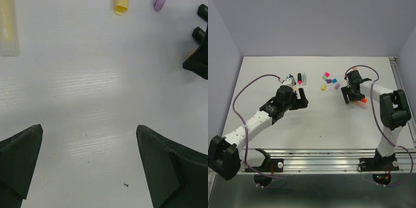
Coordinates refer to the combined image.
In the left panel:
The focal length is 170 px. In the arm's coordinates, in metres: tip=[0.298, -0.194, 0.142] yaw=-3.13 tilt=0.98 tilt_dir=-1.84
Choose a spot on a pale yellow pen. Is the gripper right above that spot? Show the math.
Pale yellow pen: pixel (6, 26)
Spot straight below the gripper: (59, 122)
Gap right in the image ≈ -0.076 m
Gap up in the image ≈ 0.135 m
Image right, in the arm's axes = (cos(yaw), sin(yaw)) = (cos(-3.13), sin(-3.13)) = (-1.000, -0.012)
Image up, in the arm's axes = (-sin(yaw), cos(yaw)) = (0.012, -1.000)
Move = gap right · image right + gap up · image up = -0.076 · (-1.000, -0.012) + 0.135 · (0.012, -1.000) = (0.078, -0.134) m
Goal = tip + move = (0.298, -0.194) + (0.078, -0.134) = (0.376, -0.328) m
Length of the move = √(0.078² + (-0.134)²) = 0.155 m
Lined up (within 0.02 m)? 0.155 ≥ 0.02, so no
